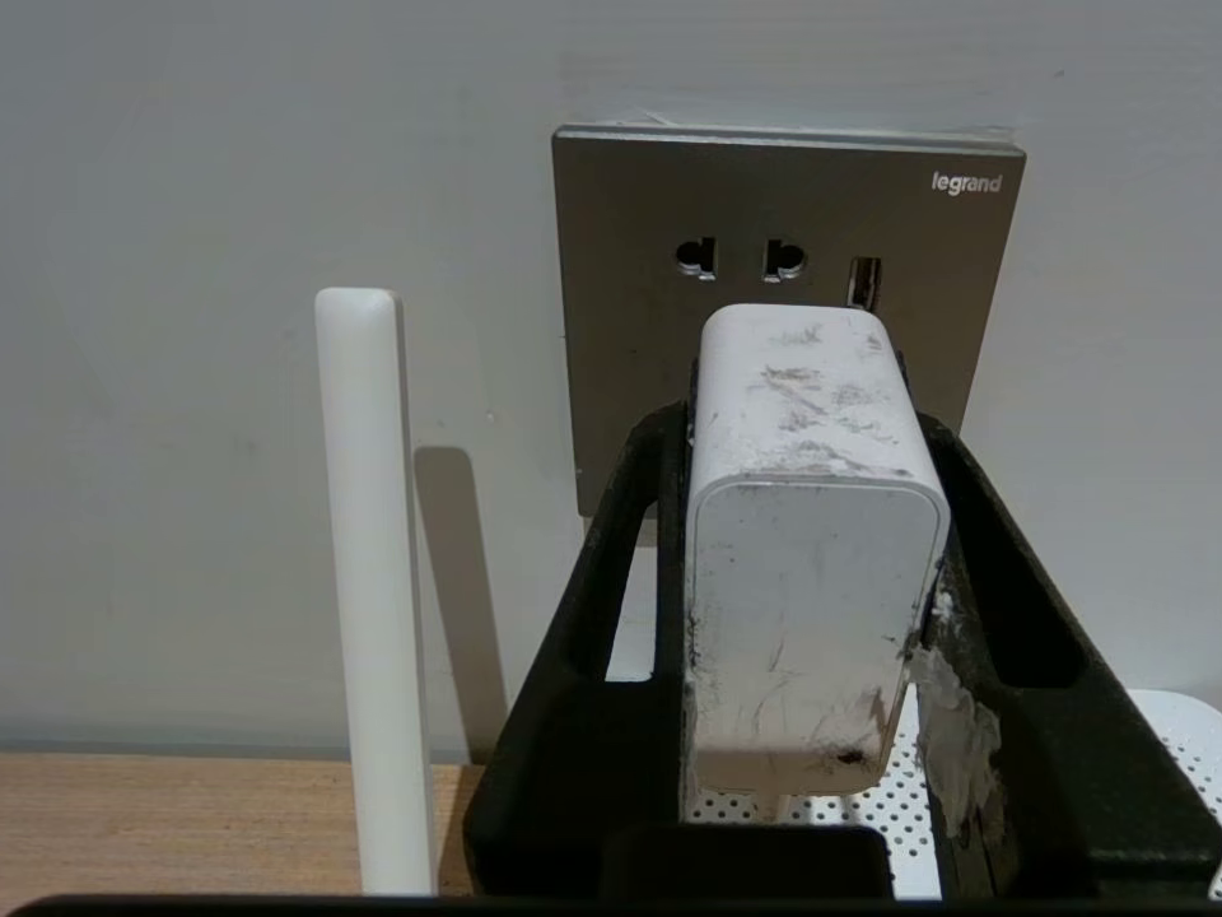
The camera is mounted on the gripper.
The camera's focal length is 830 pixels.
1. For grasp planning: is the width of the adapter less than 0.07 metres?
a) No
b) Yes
b)
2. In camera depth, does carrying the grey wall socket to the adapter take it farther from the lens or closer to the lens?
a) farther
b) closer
b)
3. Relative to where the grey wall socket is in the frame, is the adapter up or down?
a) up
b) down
b)
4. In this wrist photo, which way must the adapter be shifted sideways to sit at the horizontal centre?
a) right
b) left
b)
